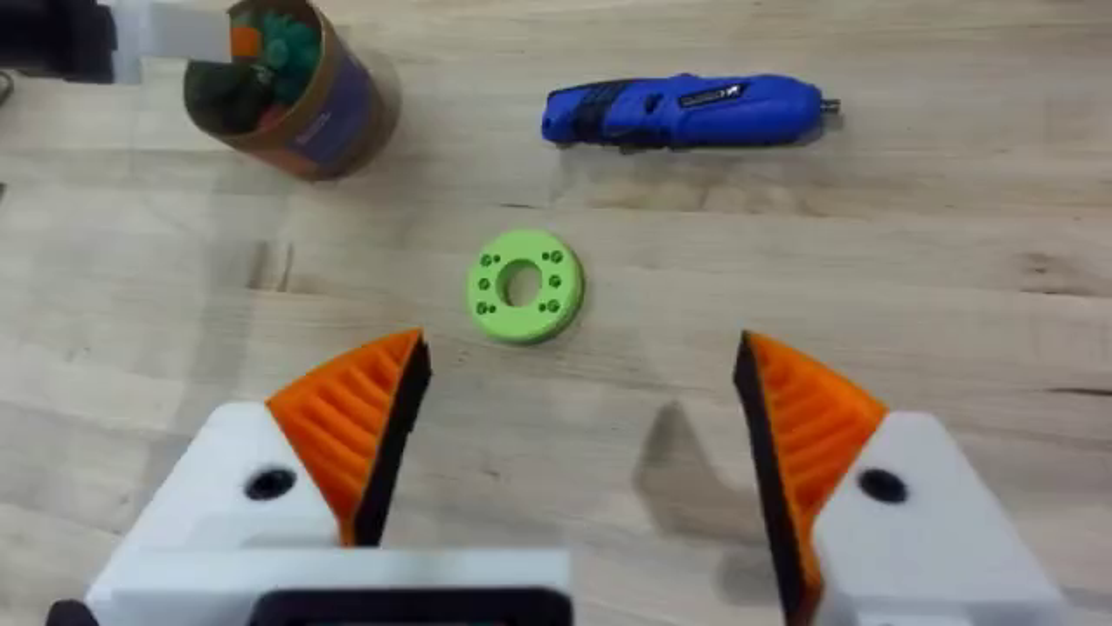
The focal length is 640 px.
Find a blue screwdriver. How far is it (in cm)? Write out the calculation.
Pixel: (681, 112)
Edges: (546, 110), (838, 110)
Apparent size = 838 - 546 = 292 px
Real size ≈ 21.6 cm
Distance from the camera = focal length × real size / apparent size = 640 × 21.6 / 292 = 47.3 cm
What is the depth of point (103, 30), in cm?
39.3
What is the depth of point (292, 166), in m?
0.551
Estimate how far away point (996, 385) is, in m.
0.393
